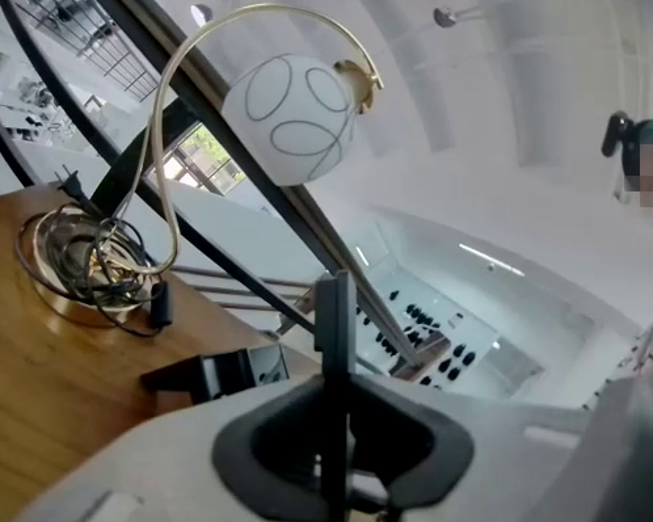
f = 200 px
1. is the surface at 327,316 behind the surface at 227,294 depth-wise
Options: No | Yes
No
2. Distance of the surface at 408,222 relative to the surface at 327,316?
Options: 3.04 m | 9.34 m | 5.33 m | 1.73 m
3.04 m
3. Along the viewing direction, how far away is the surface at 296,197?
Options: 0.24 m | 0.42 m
0.42 m
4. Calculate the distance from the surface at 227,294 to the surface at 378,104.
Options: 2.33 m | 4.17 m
4.17 m
